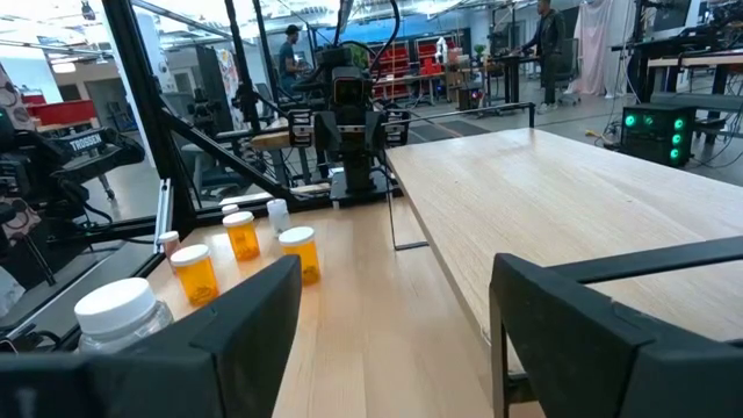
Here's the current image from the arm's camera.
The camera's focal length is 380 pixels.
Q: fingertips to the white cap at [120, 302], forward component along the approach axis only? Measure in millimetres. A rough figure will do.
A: 133
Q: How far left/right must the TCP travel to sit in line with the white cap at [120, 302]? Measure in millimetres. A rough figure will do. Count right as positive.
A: -194
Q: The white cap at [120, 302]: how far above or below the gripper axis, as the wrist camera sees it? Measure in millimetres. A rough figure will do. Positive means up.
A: -102
